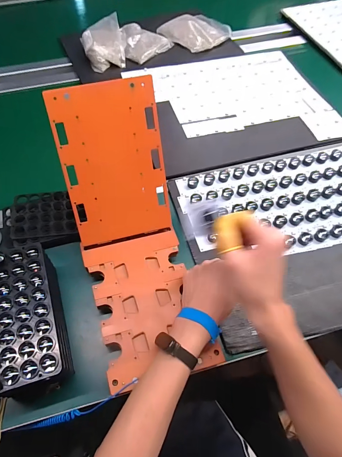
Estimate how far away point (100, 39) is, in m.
0.751
